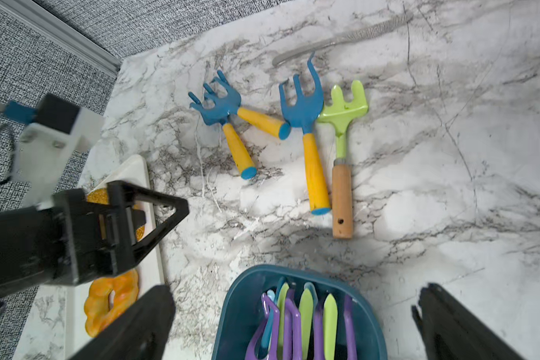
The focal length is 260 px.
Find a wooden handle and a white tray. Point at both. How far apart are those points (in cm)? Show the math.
Wooden handle: at (341, 169), depth ≈ 31.9 cm
White tray: at (132, 171), depth ≈ 52.9 cm
Offset across the image ≈ 38.8 cm
Depth offset = 52.9 - 31.9 = 21.0 cm
Distance = √(offset across the image² + depth offset²) = √(38.8² + 21.0²) = 44.1 cm
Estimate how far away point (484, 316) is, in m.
0.235
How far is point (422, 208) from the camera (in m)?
0.287
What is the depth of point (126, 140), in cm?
59.0
